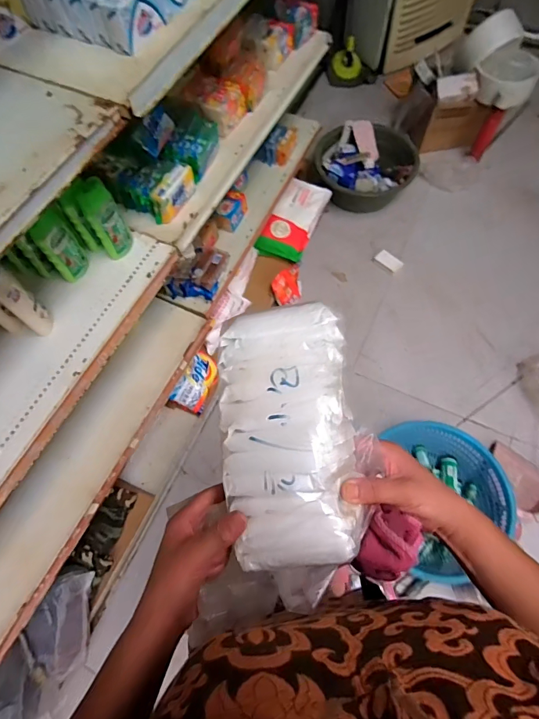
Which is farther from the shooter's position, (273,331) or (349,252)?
(349,252)

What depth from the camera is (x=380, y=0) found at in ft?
5.898

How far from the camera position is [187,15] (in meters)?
0.653

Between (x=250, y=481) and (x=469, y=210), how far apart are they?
174.0cm

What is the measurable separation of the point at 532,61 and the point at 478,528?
186.5 cm

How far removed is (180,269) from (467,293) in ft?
3.728

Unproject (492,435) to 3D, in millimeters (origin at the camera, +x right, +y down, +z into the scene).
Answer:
(789, 268, 1389)

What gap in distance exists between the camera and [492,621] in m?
0.264

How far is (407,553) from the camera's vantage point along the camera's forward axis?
12.55 inches

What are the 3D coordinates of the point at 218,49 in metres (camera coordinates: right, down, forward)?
(-0.123, -0.740, 0.938)

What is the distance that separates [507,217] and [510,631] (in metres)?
1.810

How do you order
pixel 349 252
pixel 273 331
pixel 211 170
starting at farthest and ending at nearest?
1. pixel 349 252
2. pixel 211 170
3. pixel 273 331

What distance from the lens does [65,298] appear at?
0.773 meters

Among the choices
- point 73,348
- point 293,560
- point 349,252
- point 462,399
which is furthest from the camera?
point 349,252

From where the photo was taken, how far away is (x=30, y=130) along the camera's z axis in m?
0.563

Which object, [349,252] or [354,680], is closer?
[354,680]

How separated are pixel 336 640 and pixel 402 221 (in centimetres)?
166.4

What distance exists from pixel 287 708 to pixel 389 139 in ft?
7.035

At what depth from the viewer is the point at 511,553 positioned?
1.143ft

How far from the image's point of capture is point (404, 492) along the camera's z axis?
13.96 inches

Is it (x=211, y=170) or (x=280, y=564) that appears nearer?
(x=280, y=564)

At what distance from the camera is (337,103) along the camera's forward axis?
2.004 metres

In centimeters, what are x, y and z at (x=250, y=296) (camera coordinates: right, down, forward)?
(-7.1, -23.8, 148.6)
